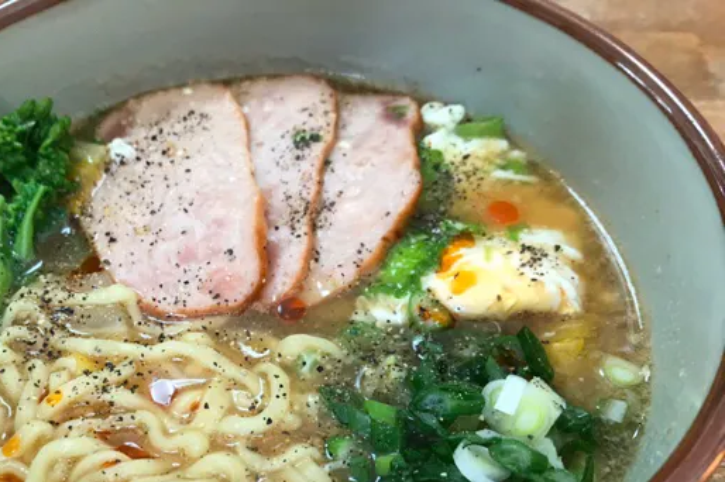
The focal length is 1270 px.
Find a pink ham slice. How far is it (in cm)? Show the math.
Position in the image: (182, 203)
Endpoints: (168, 90), (193, 313)
Size in the image = sqrt((193 - 168)^2 + (313 - 90)^2) = 224 px
Actual size ≈ 5.1 cm
Depth = focal length * actual size / size in the image = 1270 * 5.1 / 224 = 28.9 cm
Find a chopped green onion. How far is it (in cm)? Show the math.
Position in the image: (526, 412)
Endpoints: (484, 409), (563, 409)
Size in the image = 563 - 484 = 79 px
Actual size ≈ 1.5 cm
Depth = focal length * actual size / size in the image = 1270 * 1.5 / 79 = 24.1 cm
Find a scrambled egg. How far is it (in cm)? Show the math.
Position in the image: (508, 275)
Endpoints: (422, 279), (576, 274)
Size in the image = sqrt((576 - 422)^2 + (279 - 274)^2) = 154 px
Actual size ≈ 3.3 cm
Depth = focal length * actual size / size in the image = 1270 * 3.3 / 154 = 27.2 cm
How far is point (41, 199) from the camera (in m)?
0.28
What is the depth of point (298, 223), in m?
0.29
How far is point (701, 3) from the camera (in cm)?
34.5
